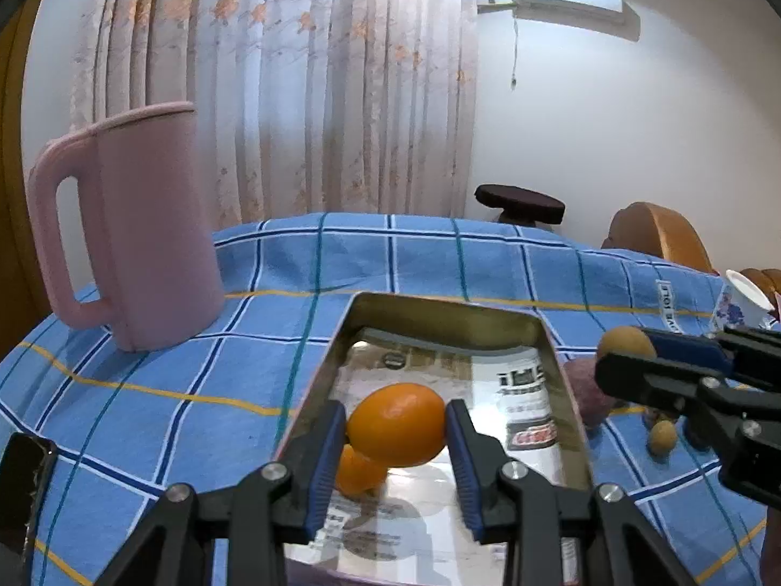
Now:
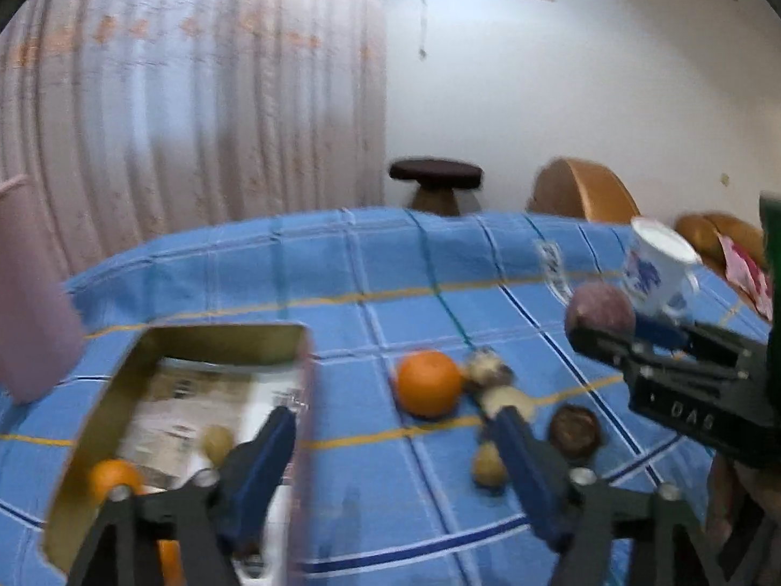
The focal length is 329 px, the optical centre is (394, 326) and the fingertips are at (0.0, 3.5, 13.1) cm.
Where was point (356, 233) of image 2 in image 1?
[525, 245]
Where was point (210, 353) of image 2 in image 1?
[423, 329]
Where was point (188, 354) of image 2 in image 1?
[394, 327]
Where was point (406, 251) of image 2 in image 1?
[565, 269]
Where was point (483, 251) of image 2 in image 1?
[620, 280]
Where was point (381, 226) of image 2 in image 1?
[544, 242]
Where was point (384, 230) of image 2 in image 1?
[547, 246]
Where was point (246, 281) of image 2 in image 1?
[426, 270]
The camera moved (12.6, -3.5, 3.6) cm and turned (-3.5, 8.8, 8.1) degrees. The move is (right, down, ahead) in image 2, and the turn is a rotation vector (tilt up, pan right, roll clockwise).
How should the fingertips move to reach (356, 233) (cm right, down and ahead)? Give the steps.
In image 1: (525, 245)
Lens distortion: too large to triangulate
Estimated depth ≈ 33.3 cm
Right of the camera ≈ -4.1 cm
Down from the camera ≈ -9.7 cm
Offset = (right, down, depth) − fingertips = (-4.1, -9.7, 33.3) − (0.0, 3.5, 13.1) = (-4.1, -13.2, 20.2) cm
Between the fingers? no
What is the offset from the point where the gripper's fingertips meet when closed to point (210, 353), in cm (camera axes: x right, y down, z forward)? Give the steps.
In image 1: (423, 329)
Lens distortion: too large to triangulate
Estimated depth ≈ 22.9 cm
Right of the camera ≈ -14.5 cm
Down from the camera ≈ 2.2 cm
Offset = (right, down, depth) − fingertips = (-14.5, 2.2, 22.9) − (0.0, 3.5, 13.1) = (-14.5, -1.3, 9.8) cm
Between the fingers? no
